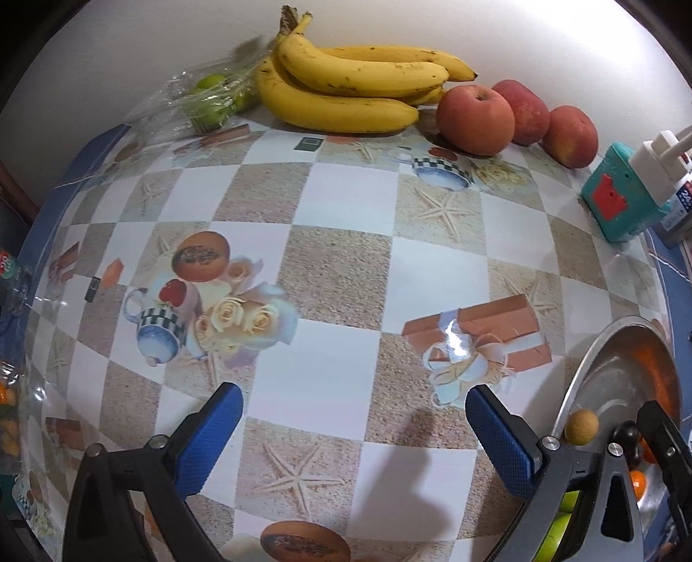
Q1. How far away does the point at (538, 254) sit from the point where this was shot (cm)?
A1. 16 cm

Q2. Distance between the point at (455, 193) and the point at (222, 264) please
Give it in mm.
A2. 175 mm

